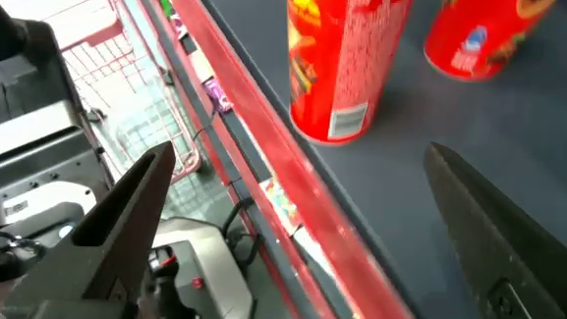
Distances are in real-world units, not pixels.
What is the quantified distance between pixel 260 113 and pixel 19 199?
1.084 ft

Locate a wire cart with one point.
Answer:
(145, 95)

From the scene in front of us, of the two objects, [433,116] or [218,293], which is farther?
[218,293]

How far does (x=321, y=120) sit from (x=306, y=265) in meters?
0.453

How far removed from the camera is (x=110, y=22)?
633 mm

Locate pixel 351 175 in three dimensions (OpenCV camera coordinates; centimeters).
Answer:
(4.9, 1.1, 23.3)

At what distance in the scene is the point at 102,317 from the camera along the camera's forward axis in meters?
0.059

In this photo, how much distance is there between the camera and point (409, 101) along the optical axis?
10.26 inches

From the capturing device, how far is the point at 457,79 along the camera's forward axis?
0.883 feet

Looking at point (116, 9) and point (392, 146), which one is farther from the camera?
point (116, 9)

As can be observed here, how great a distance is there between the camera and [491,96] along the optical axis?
26.0 centimetres

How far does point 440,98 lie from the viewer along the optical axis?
261 mm

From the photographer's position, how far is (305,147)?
0.251 metres

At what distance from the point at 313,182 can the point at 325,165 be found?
0.015 m

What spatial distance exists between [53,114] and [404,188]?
0.450 m

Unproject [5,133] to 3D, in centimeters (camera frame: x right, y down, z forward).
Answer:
(-36.3, -3.3, 40.8)

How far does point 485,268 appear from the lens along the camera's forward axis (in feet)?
0.283

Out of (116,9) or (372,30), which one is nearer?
(372,30)
